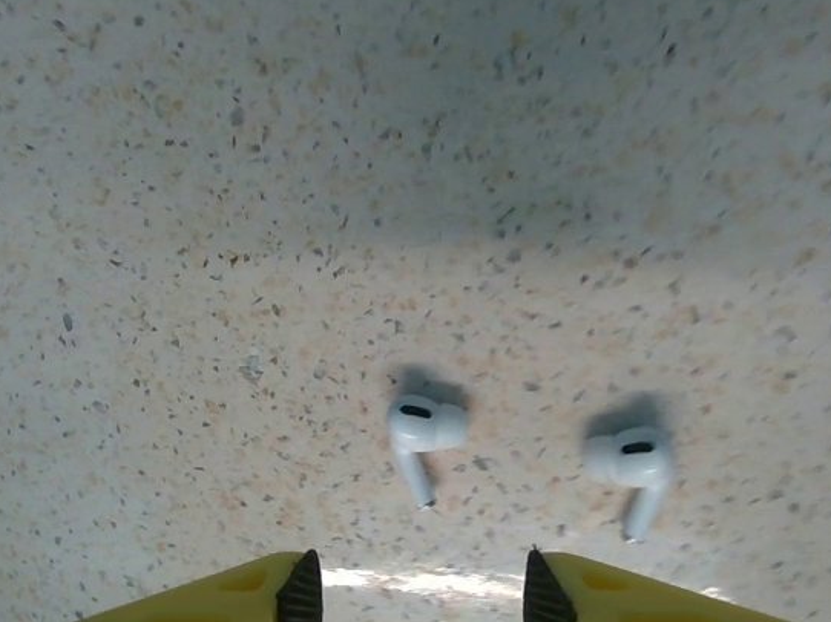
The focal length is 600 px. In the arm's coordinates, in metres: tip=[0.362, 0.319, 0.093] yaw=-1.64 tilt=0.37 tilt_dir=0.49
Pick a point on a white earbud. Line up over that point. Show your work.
White earbud: pixel (633, 457)
Spot straight below the gripper: (477, 443)
Gap right in the picture ≈ 0.040 m
Gap up in the picture ≈ 0.003 m
Picture right, in the arm's axes = (cos(yaw), sin(yaw)) = (cos(-1.64), sin(-1.64)) = (-0.069, -0.998)
Picture up, in the arm's axes = (-sin(yaw), cos(yaw)) = (0.998, -0.069)
Move = gap right * picture right + gap up * picture up = 0.040 * (-0.069, -0.998) + 0.003 * (0.998, -0.069) = (0.000, -0.040) m
Goal = tip + move = (0.362, 0.319) + (0.000, -0.040) = (0.362, 0.279) m
Length of the move = sqrt(0.000^2 + (-0.040)^2) = 0.040 m
Lined up to begin with (within 0.02 m)? 0.040 >= 0.02, so no
